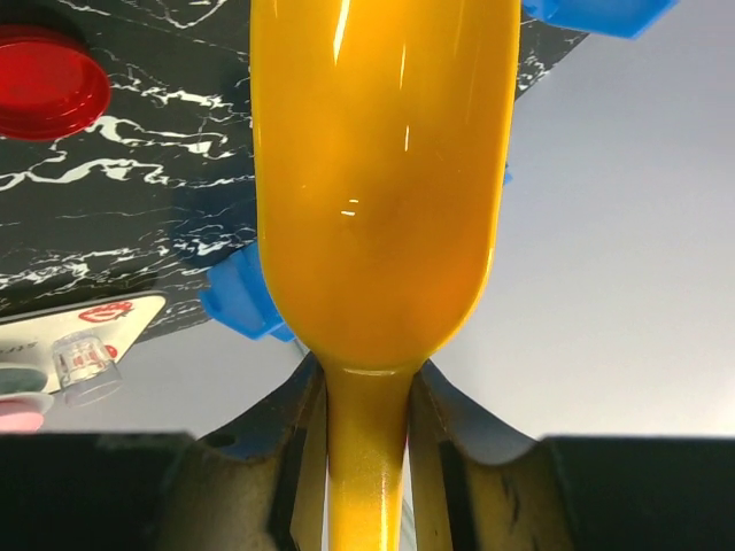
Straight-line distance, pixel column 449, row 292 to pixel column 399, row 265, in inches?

It comes to 0.6 inches.

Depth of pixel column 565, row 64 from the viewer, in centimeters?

About 59.1 centimeters from the camera.

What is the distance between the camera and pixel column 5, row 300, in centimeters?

Maybe 38.6 centimeters.

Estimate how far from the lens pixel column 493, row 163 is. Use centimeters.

Estimated at 10.6 centimeters.

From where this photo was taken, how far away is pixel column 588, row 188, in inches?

Around 23.7 inches.

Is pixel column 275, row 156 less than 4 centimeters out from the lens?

No.

